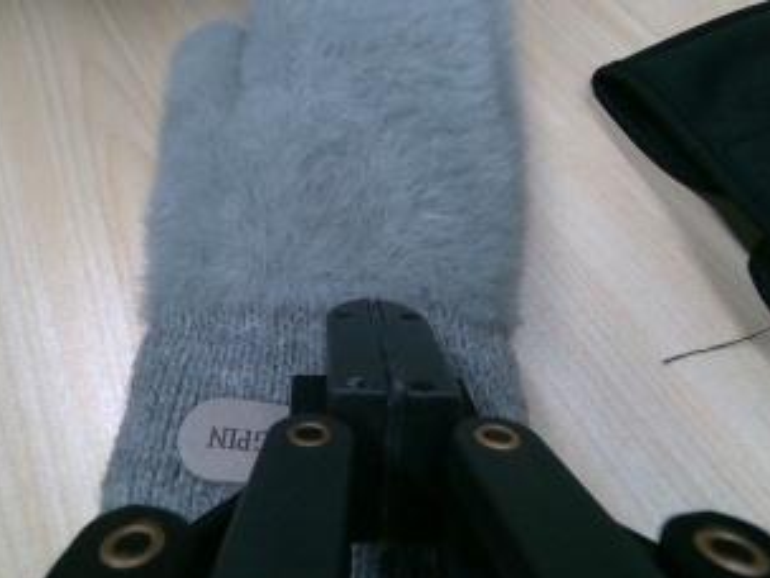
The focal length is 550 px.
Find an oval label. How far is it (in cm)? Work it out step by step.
Location: (224, 439)
Opposite edges: (226, 479), (236, 399)
Span in the image = √((236 − 226)² + (479 − 399)²) = 81 px
True span ≈ 1.3 cm
Depth = focal length × true span ÷ span in the image = 550 × 1.3 ÷ 81 = 8.8 cm
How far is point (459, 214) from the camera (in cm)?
12.5
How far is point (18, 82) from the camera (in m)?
0.198
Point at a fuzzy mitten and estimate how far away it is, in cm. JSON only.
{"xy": [338, 166], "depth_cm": 13.3}
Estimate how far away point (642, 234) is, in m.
0.140
